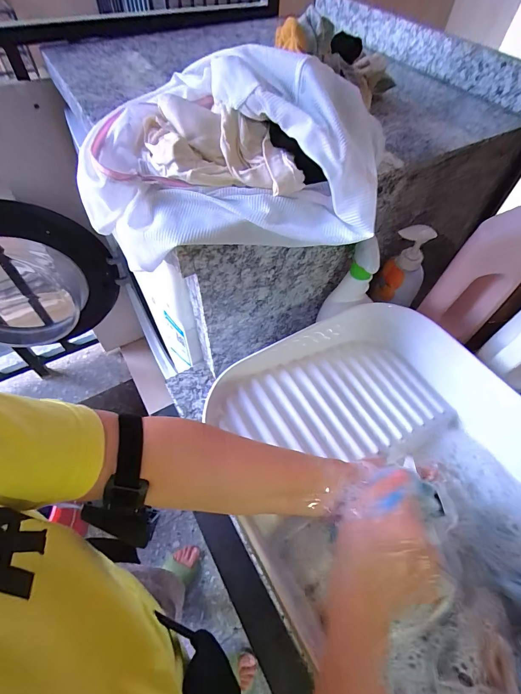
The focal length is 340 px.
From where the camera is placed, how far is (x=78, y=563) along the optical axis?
268 millimetres

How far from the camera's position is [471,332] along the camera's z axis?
0.566 metres

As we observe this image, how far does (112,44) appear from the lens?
723 mm

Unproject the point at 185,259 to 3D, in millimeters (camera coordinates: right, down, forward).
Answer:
(-82, -96, 367)

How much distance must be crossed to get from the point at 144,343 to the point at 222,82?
3.827ft

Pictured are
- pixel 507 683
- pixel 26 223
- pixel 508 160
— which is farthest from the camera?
pixel 26 223

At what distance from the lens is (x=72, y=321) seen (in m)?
1.043

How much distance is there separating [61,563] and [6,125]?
100.7 cm

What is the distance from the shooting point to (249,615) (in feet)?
1.690

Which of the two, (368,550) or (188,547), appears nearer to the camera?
(368,550)

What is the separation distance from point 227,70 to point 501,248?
40.6 cm

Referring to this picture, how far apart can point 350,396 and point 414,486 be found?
0.563 feet

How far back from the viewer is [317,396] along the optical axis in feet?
1.494

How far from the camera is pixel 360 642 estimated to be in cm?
26.2

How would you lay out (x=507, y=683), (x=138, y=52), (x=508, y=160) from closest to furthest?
(x=507, y=683)
(x=508, y=160)
(x=138, y=52)

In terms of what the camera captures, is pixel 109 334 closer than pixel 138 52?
No

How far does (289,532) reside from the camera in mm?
399

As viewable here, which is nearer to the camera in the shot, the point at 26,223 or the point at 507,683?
the point at 507,683

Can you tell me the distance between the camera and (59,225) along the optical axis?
88.5cm

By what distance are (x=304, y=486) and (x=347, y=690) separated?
5.63 inches

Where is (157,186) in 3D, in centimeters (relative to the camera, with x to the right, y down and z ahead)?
(-11.7, -18.1, 37.8)

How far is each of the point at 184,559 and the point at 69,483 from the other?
46.46 inches

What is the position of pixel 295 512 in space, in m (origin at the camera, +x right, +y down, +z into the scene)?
(0.035, 0.163, 0.331)
